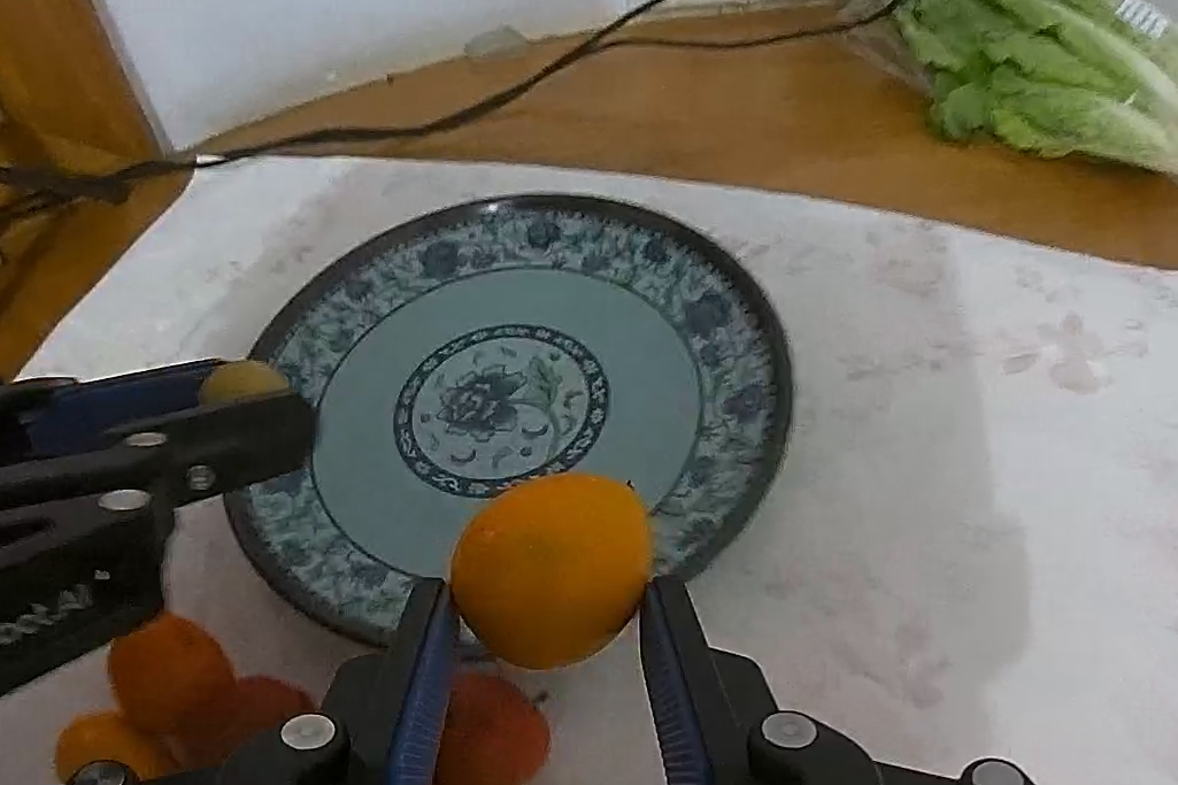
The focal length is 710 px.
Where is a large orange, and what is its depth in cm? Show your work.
Pixel: (554, 564)
Endpoints: (527, 481), (581, 660)
Size in pixels = √((581 - 527)² + (660 - 481)²) = 187 px
Real size ≈ 3.0 cm
Depth = focal length × real size / size in pixels = 710 × 3.0 / 187 = 11.4 cm
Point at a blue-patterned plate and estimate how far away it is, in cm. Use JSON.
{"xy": [484, 346], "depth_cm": 23.5}
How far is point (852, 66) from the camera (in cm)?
35.5
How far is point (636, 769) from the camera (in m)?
0.150
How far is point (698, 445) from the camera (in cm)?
19.7
